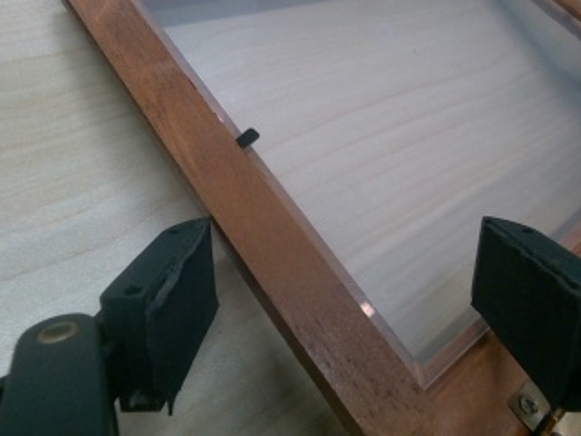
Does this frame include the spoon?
nope
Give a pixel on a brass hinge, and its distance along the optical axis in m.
(531, 402), 0.08 meters
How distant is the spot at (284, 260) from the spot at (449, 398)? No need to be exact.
0.04 meters
